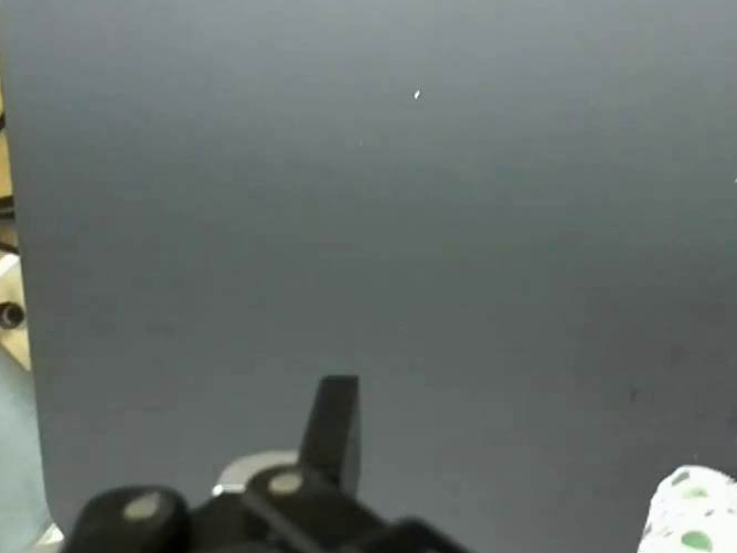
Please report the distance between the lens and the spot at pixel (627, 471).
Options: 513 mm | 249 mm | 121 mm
513 mm
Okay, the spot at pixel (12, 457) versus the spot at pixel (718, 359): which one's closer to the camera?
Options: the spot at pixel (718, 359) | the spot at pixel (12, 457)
the spot at pixel (718, 359)
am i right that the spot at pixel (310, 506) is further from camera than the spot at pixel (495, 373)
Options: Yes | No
No
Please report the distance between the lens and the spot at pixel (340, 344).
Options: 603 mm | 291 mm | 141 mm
603 mm
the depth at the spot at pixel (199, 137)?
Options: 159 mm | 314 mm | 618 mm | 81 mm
618 mm
